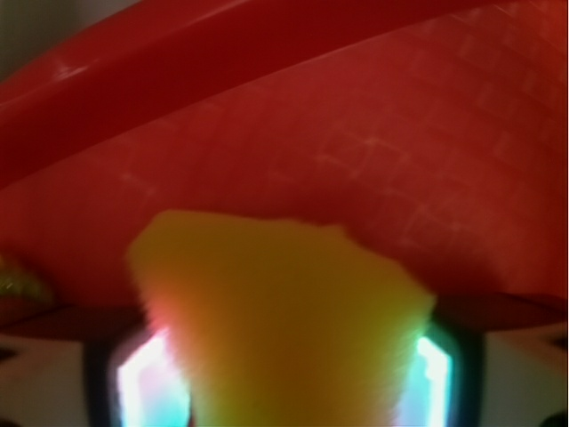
Query: Where along the depth axis is pixel (x=231, y=181), counting from the camera, in cm?
Result: roughly 7.0 cm
Query: What's the as-the-crow-flies distance from pixel (x=31, y=49) to pixel (x=231, y=181), in cm?
Result: roughly 6.9 cm
Query: Can you tell how far pixel (x=150, y=96) is from the camera, in cm?
Result: roughly 6.6 cm
Query: Please verify whether the lens is less than 3.2 cm from pixel (x=276, y=63). Return a boolean.
Result: false
Query: Give me the range from the camera to pixel (x=52, y=14). Measure in cm.
Result: roughly 7.2 cm
Query: How far back from the lens is pixel (x=311, y=135), in cm?
Result: roughly 6.8 cm
Query: At what distance from the camera does pixel (x=31, y=49) appear, in cm?
Result: roughly 7.3 cm
Query: how far away is pixel (x=113, y=273) from pixel (x=52, y=14)
Measure in cm.
Result: roughly 7.3 cm
